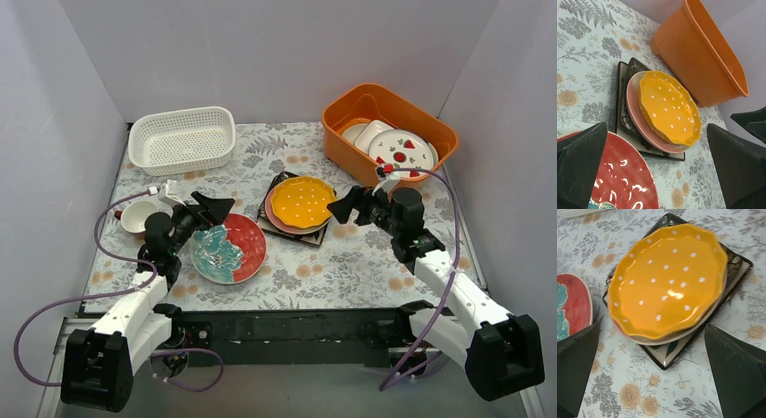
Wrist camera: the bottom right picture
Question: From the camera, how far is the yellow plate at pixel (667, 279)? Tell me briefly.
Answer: 29.1 centimeters.

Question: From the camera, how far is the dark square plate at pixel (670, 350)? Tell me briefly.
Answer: 29.4 centimeters.

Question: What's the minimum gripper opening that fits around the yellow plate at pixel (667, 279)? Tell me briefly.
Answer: That'd be about 19.0 centimeters.

